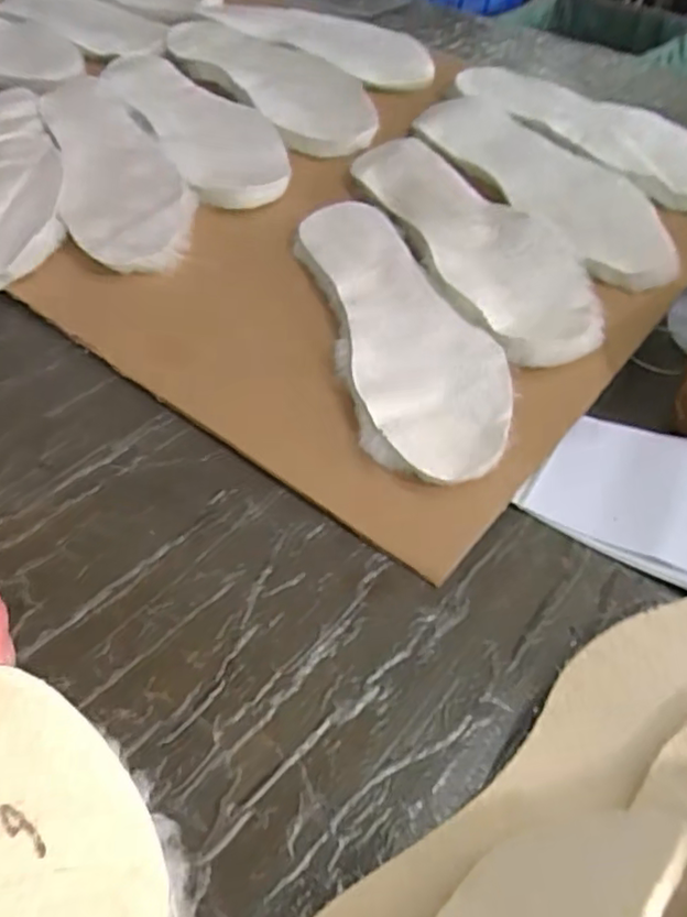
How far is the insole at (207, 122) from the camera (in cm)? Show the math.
Opposite edges: (146, 55), (269, 203)
Physical size ≈ 17.4 cm
Size in the image = √((269 - 146)² + (203 - 55)²) = 192 px
Focal length ≈ 690 px
Distance = focal length · physical size / size in the image = 690 · 17.4 / 192 = 62.5 cm
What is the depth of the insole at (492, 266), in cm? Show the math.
Opposite edges: (383, 144), (591, 352)
Physical size ≈ 22.0 cm
Size in the image = √((591 - 383)² + (352 - 144)²) = 294 px
Distance = focal length · physical size / size in the image = 690 · 22.0 / 294 = 51.6 cm
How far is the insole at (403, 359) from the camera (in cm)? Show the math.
Opposite edges: (356, 201), (454, 484)
Physical size ≈ 20.2 cm
Size in the image = √((454 - 356)² + (484 - 201)²) = 299 px
Distance = focal length · physical size / size in the image = 690 · 20.2 / 299 = 46.6 cm
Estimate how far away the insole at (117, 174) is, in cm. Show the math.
Opposite edges: (48, 91), (169, 269)
Physical size ≈ 17.9 cm
Size in the image = √((169 - 48)² + (269 - 91)²) = 215 px
Distance = focal length · physical size / size in the image = 690 · 17.9 / 215 = 57.4 cm
